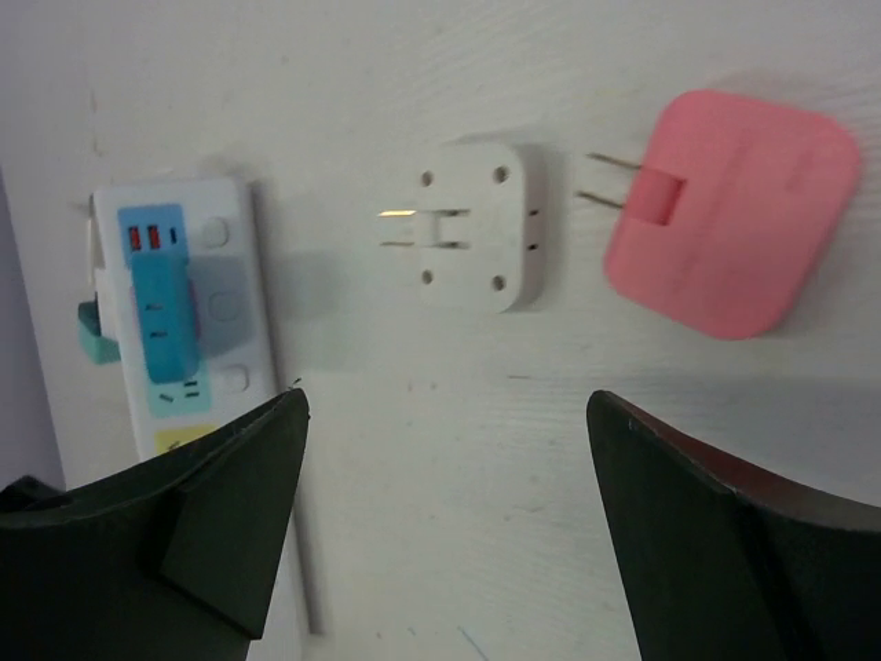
Am I right that the white adapter @ [472, 226] is wider than 4 inches? (Y/N)
N
What's the depth to the white adapter @ [472, 226]? Roughly is fine.
8 inches
